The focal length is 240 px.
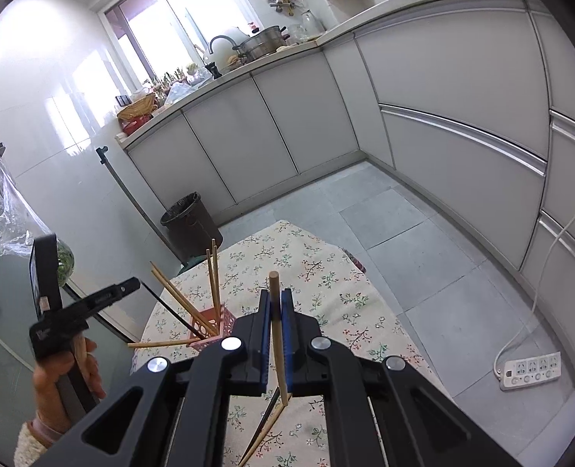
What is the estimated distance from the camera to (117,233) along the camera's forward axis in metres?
0.824

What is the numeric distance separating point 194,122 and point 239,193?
0.491 m

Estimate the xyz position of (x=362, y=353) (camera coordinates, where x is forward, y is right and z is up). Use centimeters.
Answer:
(32.6, 11.9, -18.7)

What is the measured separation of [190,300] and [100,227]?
544 mm

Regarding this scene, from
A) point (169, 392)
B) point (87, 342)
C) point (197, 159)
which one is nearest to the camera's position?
point (169, 392)

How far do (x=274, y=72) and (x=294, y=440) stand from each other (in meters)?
1.371

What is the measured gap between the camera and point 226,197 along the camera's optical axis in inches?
53.63

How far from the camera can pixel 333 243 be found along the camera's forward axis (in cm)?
95.1

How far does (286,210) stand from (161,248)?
70.8 centimetres

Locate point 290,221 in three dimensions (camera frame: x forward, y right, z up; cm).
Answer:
(119.7, 1.6, 5.9)

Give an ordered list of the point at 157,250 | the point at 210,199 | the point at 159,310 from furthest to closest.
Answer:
the point at 210,199 > the point at 157,250 > the point at 159,310

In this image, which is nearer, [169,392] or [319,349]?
[169,392]

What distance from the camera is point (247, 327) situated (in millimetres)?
93

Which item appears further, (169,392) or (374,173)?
(374,173)

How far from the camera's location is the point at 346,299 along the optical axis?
0.412 m

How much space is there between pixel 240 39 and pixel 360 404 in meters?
1.762

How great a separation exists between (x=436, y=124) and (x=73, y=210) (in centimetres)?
125.7

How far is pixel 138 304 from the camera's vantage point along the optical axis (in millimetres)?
788

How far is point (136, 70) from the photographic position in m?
1.314

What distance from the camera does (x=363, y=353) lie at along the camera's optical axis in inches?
12.78

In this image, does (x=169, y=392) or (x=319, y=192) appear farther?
(x=319, y=192)

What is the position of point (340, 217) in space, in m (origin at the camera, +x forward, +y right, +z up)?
(1.066, 0.239, 0.073)

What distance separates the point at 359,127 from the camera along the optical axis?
1.159 m
